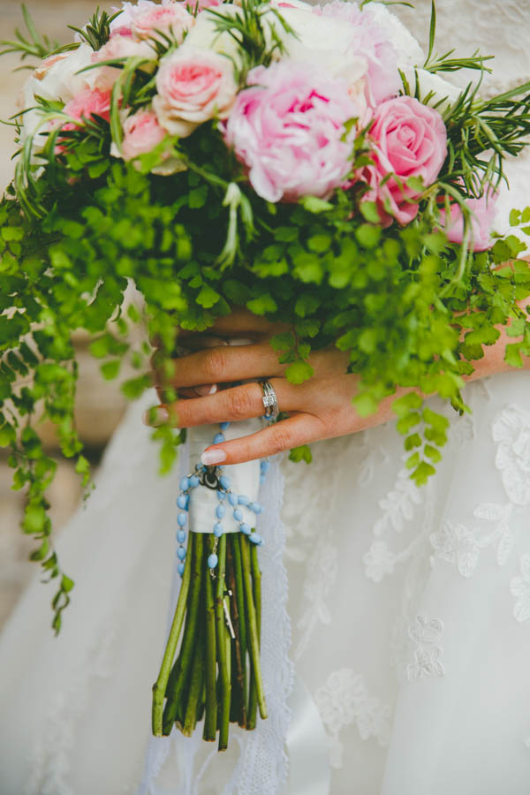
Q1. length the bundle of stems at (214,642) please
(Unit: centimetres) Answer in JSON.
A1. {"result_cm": 11.4}

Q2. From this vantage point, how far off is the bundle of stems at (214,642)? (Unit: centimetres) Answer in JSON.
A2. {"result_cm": 46.9}

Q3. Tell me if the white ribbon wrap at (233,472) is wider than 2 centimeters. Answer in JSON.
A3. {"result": true}

